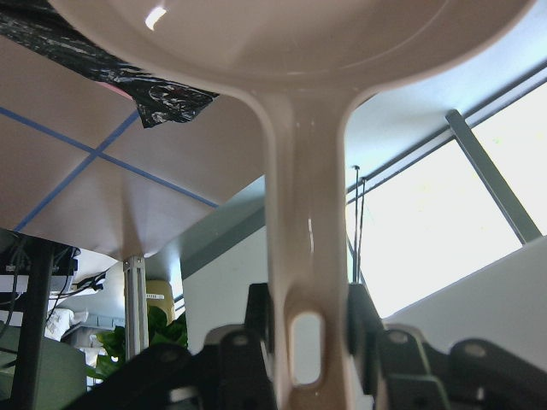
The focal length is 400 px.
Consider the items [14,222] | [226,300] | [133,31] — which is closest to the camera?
[133,31]

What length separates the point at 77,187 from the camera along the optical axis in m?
0.61

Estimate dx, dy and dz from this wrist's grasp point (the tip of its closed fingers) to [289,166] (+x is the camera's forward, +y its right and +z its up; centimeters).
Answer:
(0.0, -0.8, 5.3)

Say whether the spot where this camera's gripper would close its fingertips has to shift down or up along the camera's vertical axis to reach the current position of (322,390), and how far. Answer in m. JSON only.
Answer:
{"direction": "down", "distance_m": 0.035}

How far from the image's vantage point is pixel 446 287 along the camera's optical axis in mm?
1524

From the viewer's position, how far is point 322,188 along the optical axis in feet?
0.52

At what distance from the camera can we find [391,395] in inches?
3.11

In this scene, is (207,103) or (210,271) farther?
(210,271)

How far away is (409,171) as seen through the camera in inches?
82.71

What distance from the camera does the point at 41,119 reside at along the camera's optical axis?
495 millimetres

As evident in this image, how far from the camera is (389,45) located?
0.21 m

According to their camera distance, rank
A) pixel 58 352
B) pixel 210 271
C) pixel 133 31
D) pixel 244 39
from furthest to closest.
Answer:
pixel 210 271
pixel 58 352
pixel 244 39
pixel 133 31

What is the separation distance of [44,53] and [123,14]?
0.625 feet

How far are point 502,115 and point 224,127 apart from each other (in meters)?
1.80

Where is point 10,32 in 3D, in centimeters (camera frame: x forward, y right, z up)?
(31.0, -21.1, 13.4)

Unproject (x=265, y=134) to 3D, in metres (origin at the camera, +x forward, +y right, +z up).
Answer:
(0.161, -0.006, 0.028)

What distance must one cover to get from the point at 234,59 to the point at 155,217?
1.815 feet

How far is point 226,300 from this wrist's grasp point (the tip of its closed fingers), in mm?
1935

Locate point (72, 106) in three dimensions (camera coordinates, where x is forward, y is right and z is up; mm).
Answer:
(491, -256, 120)

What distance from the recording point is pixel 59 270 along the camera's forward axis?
82.8 centimetres

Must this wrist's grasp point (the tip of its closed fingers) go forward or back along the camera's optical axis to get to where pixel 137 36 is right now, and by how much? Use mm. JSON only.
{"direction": "forward", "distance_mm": 24}

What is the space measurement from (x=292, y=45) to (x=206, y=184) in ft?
1.59

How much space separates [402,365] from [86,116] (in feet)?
1.70

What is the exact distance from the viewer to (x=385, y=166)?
2074 millimetres

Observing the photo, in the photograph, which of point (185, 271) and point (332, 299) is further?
point (185, 271)

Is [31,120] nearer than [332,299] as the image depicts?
No

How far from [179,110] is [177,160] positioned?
212 millimetres
